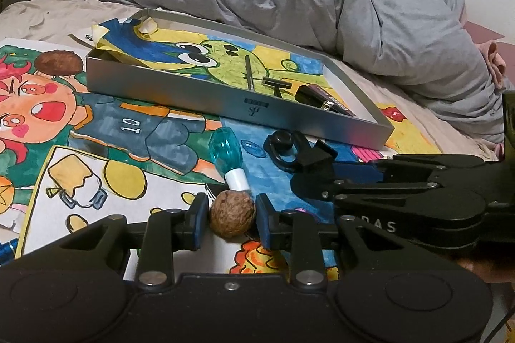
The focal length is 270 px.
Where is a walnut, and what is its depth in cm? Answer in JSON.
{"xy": [231, 213], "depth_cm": 14.3}
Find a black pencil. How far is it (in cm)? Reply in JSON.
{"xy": [247, 60], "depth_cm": 40.4}
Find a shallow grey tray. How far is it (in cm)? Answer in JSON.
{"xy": [114, 78], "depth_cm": 22.7}
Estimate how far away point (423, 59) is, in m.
0.491
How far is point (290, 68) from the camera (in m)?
0.449
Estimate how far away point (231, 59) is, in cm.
39.8
